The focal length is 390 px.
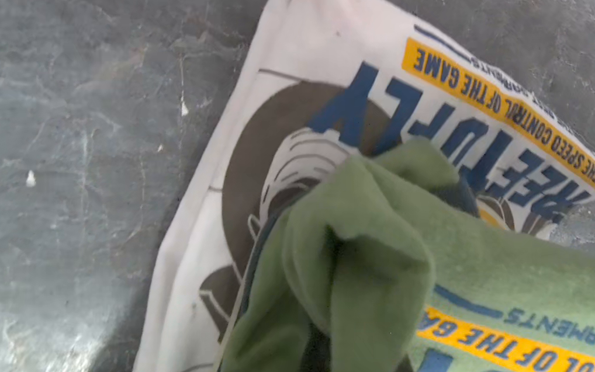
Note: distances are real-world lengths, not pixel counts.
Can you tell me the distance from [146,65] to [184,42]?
0.016m

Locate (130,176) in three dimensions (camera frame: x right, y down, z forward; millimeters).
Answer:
(-62, -5, 161)

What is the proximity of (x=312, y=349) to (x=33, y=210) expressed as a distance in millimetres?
121

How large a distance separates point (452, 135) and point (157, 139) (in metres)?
0.113

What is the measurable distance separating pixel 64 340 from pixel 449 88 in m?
0.167

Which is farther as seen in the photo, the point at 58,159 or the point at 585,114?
the point at 585,114

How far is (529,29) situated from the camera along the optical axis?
214mm

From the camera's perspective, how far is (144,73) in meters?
0.152

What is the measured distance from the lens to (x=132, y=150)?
0.519 ft

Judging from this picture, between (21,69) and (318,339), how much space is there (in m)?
0.128

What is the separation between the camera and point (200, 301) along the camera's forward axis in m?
0.165

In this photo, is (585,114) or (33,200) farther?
(585,114)

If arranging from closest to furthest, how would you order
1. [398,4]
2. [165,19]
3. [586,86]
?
[165,19] → [398,4] → [586,86]

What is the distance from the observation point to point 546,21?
217 millimetres

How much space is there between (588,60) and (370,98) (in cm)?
21.7

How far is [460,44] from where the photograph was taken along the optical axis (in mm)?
199

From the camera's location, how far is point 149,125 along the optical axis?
0.517 feet

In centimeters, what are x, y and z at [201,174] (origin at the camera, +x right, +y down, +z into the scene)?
(-3.7, -0.5, 16.4)

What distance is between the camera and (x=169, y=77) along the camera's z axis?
15.4 cm

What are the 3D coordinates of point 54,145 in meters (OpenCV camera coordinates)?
(-0.083, -0.015, 0.149)

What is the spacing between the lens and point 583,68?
23.9 centimetres

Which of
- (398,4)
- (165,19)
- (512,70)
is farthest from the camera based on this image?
(512,70)

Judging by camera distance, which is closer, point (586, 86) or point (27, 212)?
point (27, 212)
